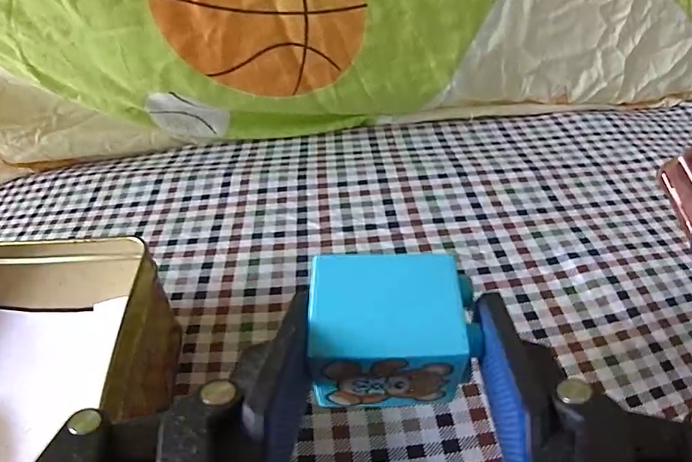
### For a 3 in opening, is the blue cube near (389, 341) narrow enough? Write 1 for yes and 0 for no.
1

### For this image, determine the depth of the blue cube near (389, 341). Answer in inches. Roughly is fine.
4 in.

